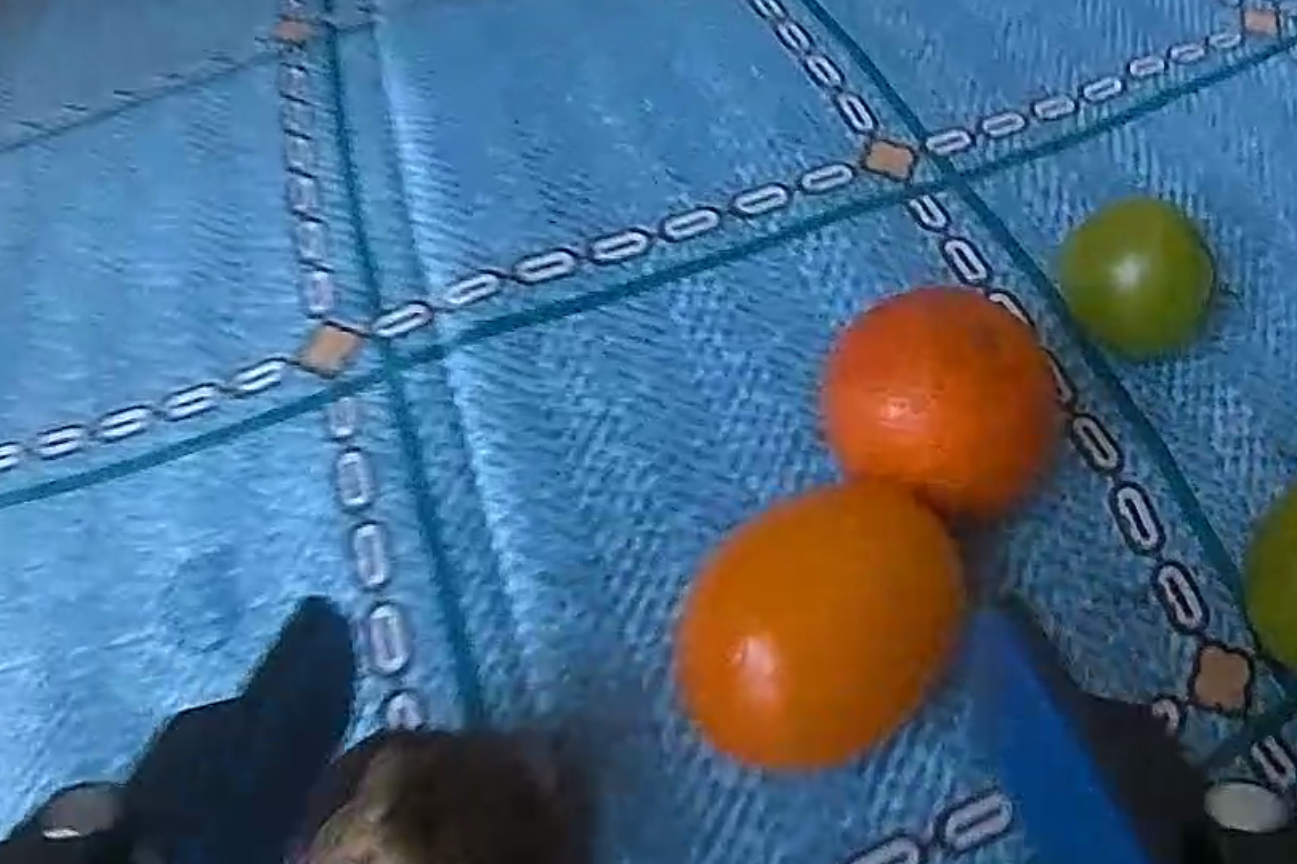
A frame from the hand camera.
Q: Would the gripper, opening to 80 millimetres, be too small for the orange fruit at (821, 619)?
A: No.
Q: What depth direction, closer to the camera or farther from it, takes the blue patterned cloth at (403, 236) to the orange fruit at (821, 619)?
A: Closer.
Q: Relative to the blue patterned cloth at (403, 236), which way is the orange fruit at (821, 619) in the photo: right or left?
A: Right.
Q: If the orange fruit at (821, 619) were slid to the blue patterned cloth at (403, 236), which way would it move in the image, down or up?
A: Up.
